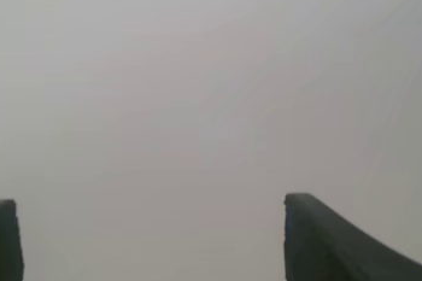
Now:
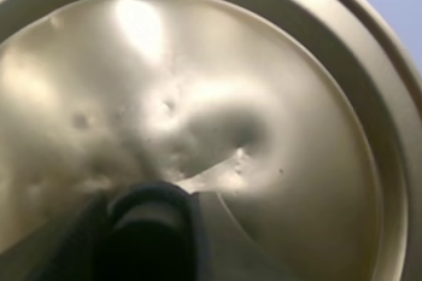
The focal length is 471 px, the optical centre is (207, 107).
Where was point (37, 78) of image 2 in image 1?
out of view
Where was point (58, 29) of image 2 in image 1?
out of view
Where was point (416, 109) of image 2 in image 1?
out of view
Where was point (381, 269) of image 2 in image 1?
out of view
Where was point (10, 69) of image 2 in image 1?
out of view
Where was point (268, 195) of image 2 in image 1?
out of view
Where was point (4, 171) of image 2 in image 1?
out of view
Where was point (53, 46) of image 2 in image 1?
out of view
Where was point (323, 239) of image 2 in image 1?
out of view
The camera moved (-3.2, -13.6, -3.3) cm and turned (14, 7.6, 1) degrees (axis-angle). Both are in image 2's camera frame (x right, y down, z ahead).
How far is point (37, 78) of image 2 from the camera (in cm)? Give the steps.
Match in image 1: out of view, so can't triangulate
Depth by eye ≈ 14.2 cm
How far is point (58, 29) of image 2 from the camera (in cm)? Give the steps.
Match in image 1: out of view, so can't triangulate
Depth by eye ≈ 14.4 cm
